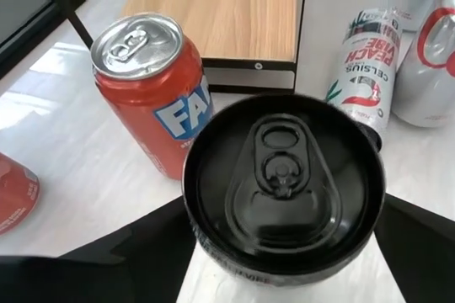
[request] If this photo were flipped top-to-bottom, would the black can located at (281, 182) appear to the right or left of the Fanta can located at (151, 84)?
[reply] right
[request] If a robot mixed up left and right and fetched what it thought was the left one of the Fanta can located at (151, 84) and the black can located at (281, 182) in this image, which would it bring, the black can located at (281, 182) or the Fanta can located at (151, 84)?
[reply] the black can
